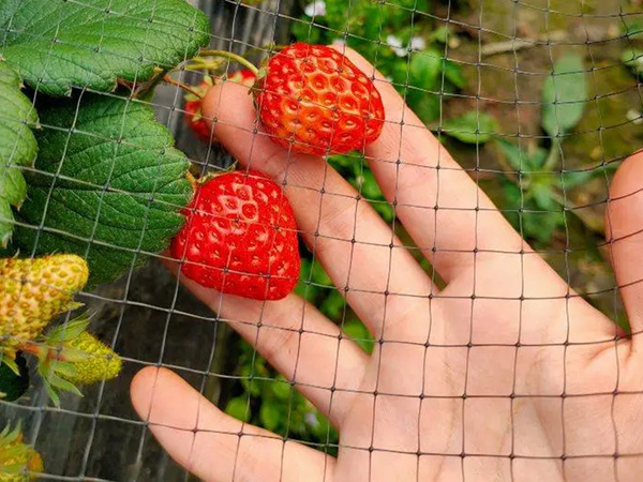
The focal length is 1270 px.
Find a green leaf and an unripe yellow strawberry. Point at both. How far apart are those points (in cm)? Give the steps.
Green leaf: pixel (103, 184), depth ≈ 34.4 cm
Unripe yellow strawberry: pixel (91, 360), depth ≈ 33.4 cm
Gap across the image ≈ 4.7 cm
Depth gap = 34.4 − 33.4 = 1.0 cm
Total distance = √(gap across the image² + depth gap²) = √(4.7² + 1.0²) = 4.8 cm
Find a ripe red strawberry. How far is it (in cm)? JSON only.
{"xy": [240, 237], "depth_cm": 35.1}
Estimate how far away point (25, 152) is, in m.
0.321
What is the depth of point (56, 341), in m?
0.334
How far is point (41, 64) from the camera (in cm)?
33.3
